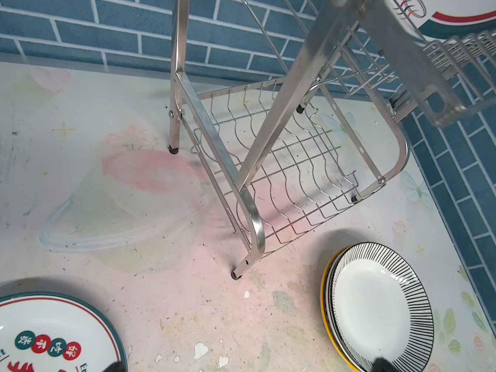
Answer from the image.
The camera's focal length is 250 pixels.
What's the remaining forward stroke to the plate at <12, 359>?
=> about 0.12 metres
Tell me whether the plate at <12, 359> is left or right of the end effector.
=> left
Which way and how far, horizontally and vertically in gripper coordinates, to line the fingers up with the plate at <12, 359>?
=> left by 0.26 metres, then down by 0.16 metres
